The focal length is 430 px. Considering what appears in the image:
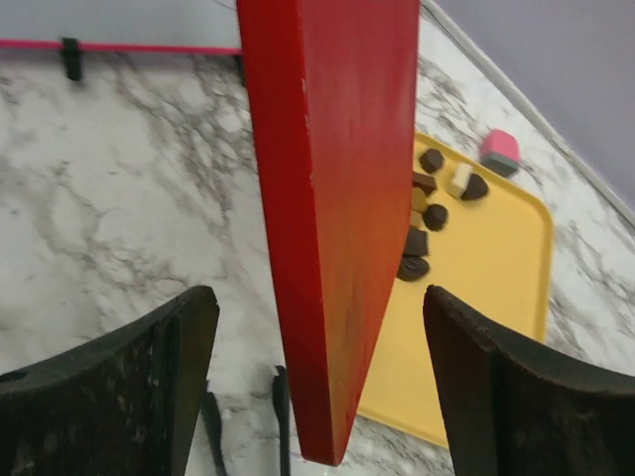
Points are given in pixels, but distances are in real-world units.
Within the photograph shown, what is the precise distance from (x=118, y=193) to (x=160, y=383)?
0.953 feet

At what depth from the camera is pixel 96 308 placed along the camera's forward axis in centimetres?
32.3

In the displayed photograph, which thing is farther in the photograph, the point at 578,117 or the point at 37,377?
the point at 578,117

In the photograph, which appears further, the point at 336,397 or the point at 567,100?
the point at 567,100

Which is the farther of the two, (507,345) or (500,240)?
(500,240)

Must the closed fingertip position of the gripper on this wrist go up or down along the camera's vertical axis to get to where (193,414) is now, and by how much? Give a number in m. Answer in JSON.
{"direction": "down", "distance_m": 0.034}

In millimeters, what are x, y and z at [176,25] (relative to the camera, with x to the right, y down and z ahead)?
(-126, -190, 387)

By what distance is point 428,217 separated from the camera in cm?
44.6

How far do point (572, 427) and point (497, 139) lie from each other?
0.513 metres

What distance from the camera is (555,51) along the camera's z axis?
54.5cm

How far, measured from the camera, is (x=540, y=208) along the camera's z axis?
20.10 inches

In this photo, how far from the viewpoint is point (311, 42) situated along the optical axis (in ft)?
0.269

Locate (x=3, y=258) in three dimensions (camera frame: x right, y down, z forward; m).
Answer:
(-0.225, 0.015, 0.315)

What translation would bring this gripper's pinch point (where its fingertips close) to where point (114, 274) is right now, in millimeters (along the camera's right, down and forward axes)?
(-156, 8, 187)

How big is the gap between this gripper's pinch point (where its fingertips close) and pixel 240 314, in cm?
22.1

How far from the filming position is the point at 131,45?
15.04 inches

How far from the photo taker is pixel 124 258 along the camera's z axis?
0.343 m

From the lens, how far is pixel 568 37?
0.526 meters

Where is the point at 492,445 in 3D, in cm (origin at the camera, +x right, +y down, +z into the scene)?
(3.6, 4.3, 8.7)

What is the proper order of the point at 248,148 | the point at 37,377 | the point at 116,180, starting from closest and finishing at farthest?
the point at 37,377
the point at 116,180
the point at 248,148

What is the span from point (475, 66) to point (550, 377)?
0.606 meters

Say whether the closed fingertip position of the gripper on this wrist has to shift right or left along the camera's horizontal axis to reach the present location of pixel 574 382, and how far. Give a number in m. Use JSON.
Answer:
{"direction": "right", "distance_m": 0.040}

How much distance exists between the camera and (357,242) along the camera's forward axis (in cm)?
13.9

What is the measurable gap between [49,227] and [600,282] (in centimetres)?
58.6

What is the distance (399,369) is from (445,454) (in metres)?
0.084

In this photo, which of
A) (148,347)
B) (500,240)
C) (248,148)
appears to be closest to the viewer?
(148,347)

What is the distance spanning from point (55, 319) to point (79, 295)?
0.075 ft
